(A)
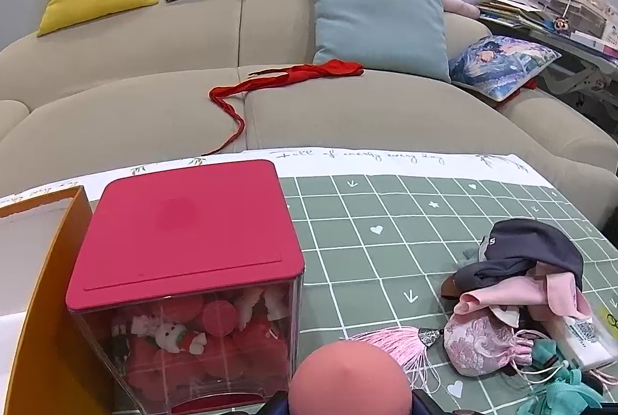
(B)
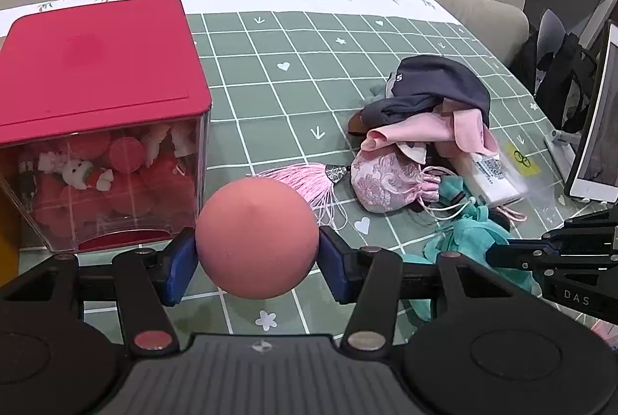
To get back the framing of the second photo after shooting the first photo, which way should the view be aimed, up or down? down
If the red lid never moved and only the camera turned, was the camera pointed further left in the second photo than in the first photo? no
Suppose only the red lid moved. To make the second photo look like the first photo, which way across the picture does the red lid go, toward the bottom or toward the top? toward the bottom
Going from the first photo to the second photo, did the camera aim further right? yes
